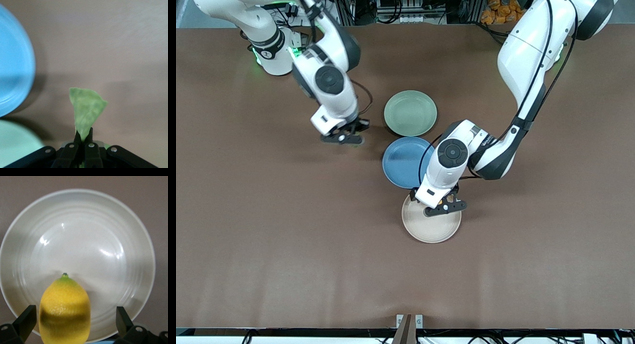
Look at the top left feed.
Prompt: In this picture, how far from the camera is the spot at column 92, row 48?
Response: 23.7 centimeters

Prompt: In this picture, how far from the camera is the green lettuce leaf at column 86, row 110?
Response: 14.5 centimeters

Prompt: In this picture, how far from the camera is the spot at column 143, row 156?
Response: 28.5 centimeters

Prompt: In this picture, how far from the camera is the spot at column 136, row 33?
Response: 22.8 centimeters

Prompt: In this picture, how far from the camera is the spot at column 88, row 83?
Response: 25.2 centimeters

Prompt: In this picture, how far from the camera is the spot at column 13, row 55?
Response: 23.5 centimeters

